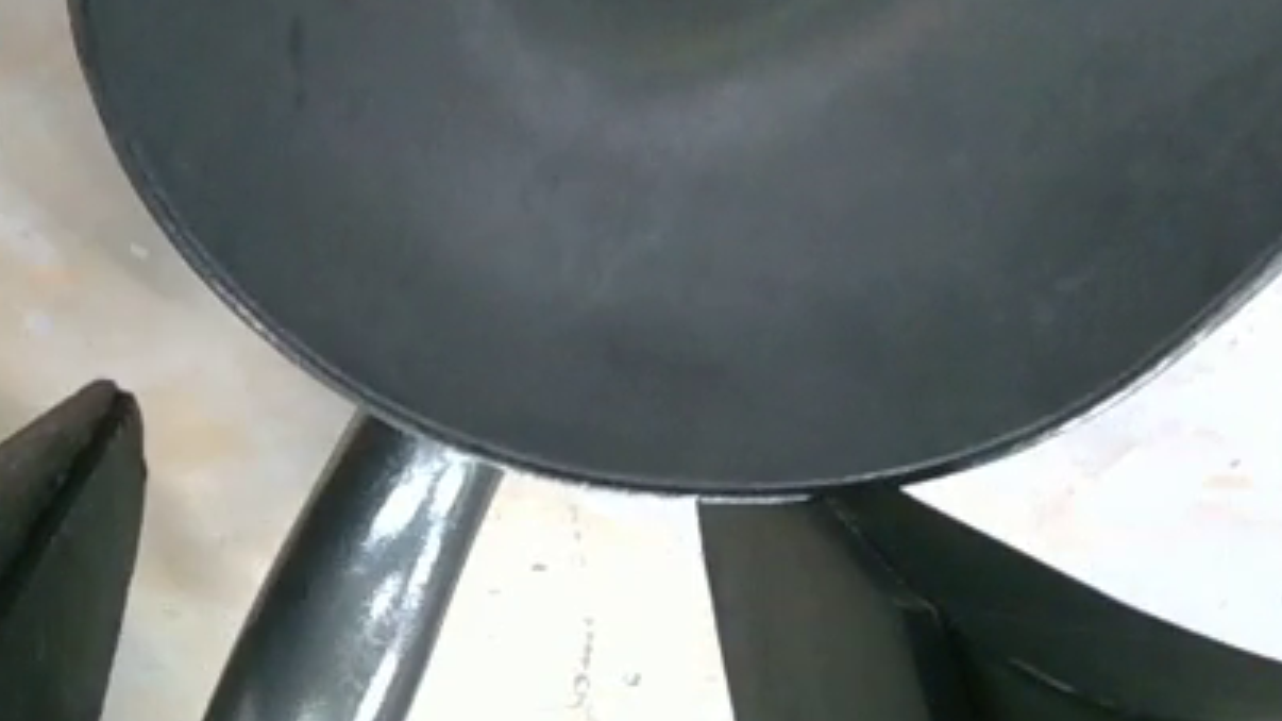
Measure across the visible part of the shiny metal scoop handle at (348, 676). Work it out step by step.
Actual span: about 1.9 cm
Edges: (243, 632), (410, 703)
Apparent span = sqrt((410 - 243)^2 + (703 - 632)^2) = 181 px
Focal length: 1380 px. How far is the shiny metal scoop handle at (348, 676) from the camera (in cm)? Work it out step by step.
Distance from the camera = focal length * actual span / apparent span = 1380 * 1.9 / 181 = 14.5 cm
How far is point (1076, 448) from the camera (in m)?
0.157
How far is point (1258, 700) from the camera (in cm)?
6.3
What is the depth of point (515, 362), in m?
0.102
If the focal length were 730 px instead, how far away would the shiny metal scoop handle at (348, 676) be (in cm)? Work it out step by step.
Distance from the camera = focal length * actual span / apparent span = 730 * 1.9 / 181 = 7.7 cm
